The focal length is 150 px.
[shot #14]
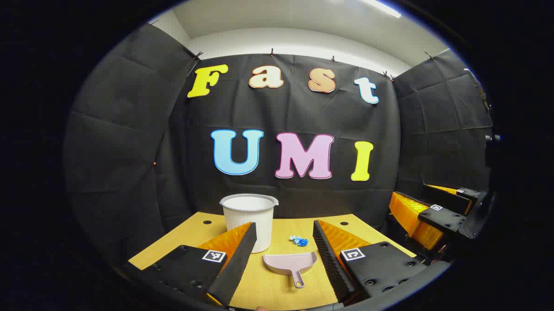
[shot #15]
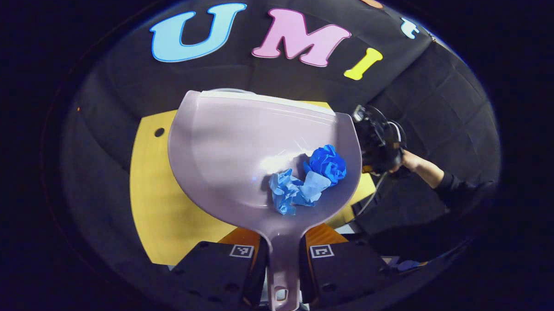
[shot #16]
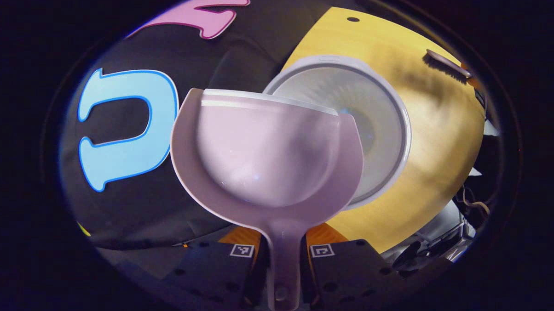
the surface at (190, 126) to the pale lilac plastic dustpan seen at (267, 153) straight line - 0.086 meters
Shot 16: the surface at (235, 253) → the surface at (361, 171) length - 0.135 meters
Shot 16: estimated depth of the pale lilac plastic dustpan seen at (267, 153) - 0.146 meters
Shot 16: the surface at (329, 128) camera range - 0.164 meters
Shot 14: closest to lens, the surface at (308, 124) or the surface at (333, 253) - the surface at (333, 253)
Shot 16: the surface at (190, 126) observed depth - 0.127 meters
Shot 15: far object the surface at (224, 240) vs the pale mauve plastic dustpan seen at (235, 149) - the pale mauve plastic dustpan seen at (235, 149)
